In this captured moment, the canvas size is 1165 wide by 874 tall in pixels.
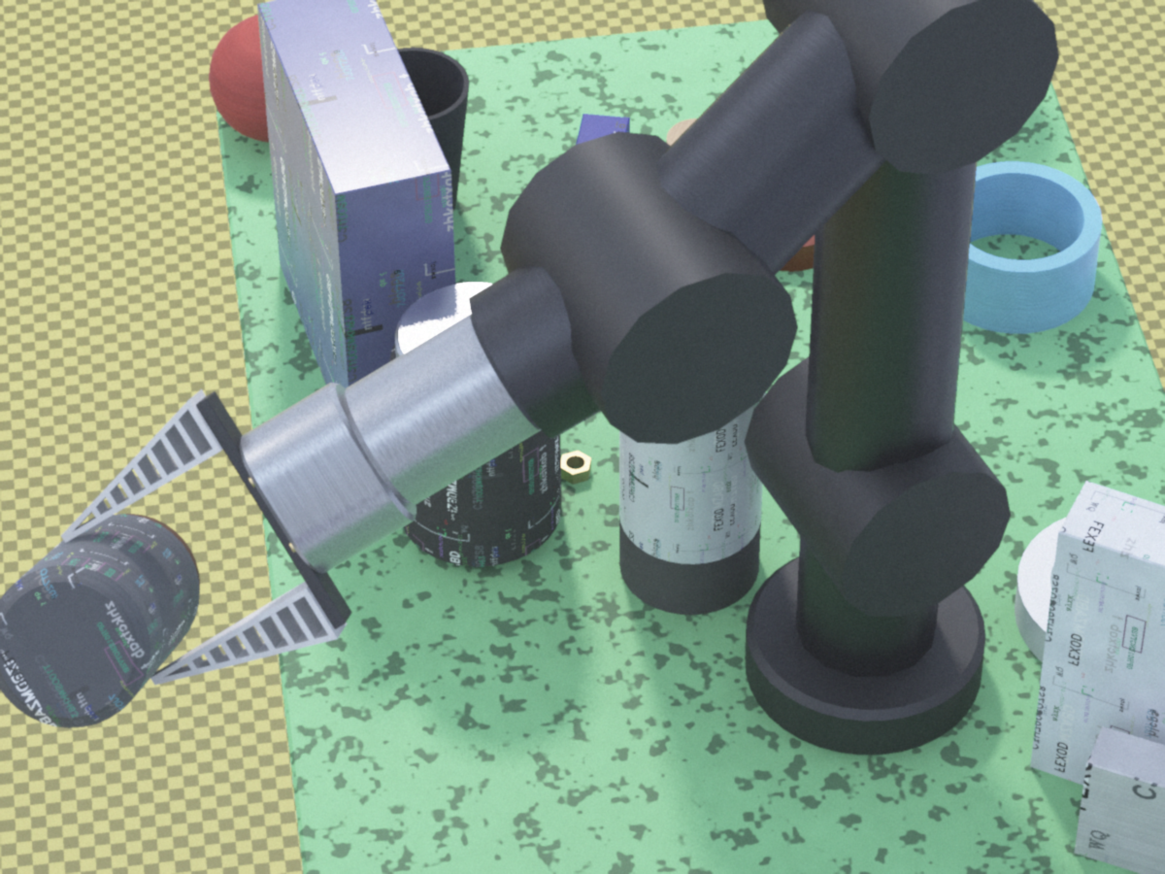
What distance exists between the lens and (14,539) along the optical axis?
3024 mm

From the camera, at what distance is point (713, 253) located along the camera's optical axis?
1586mm

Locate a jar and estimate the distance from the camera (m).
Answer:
[96, 621], 1.600 m

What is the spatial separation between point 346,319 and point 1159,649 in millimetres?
480

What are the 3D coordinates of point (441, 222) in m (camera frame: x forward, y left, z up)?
(1.978, 0.075, 0.114)

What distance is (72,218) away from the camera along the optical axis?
3.301 metres

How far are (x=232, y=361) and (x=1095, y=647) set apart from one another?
1.454 m

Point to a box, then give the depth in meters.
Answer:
(351, 180), 1.950 meters

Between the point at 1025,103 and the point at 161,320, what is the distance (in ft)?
5.428

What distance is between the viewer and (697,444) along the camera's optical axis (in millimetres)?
1902

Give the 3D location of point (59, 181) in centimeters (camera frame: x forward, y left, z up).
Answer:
(333.8, 46.8, 22.9)

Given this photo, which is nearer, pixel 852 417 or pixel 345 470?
pixel 345 470

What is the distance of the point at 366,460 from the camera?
1.635 m

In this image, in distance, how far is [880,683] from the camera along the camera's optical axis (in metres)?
1.912

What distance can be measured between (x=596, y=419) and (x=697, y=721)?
23.0 cm

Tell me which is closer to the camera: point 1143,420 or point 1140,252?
point 1143,420

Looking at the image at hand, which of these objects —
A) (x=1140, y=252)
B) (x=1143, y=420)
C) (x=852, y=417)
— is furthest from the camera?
(x=1140, y=252)

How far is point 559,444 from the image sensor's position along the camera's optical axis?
2.000 meters

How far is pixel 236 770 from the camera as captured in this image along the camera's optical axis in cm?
285.0
